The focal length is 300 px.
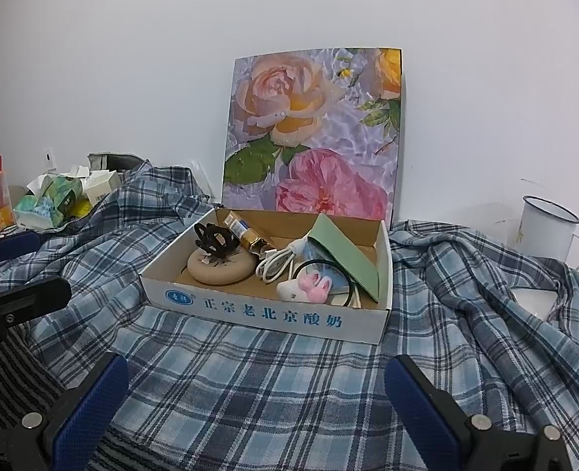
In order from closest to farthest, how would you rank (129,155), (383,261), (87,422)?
(87,422), (383,261), (129,155)

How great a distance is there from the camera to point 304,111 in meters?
0.46

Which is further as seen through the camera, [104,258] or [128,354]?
[104,258]

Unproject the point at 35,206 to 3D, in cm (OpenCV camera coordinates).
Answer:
(-46.6, -7.0, 41.9)

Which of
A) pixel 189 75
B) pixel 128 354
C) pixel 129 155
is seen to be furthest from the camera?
pixel 129 155

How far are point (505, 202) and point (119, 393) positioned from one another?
594mm

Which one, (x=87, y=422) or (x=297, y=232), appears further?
(x=297, y=232)

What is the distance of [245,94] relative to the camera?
501 mm

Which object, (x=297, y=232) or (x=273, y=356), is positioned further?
(x=297, y=232)

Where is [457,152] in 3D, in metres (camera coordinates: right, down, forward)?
(0.295, -0.150, 0.459)

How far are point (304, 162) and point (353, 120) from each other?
10.4cm

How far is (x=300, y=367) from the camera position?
0.22 meters

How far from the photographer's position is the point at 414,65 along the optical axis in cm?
43.0

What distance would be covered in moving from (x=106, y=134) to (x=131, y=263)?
0.58m

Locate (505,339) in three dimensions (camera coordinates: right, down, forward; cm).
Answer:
(19.6, 8.4, 20.9)

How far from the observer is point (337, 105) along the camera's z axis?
0.44 meters

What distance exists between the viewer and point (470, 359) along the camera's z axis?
19.8cm

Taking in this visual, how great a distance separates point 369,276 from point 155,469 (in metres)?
0.27

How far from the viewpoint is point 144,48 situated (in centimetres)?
57.7

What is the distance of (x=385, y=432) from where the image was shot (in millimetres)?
164

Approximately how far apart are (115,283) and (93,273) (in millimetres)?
65

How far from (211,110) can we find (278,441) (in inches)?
23.81

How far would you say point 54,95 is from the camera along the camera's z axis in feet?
2.40
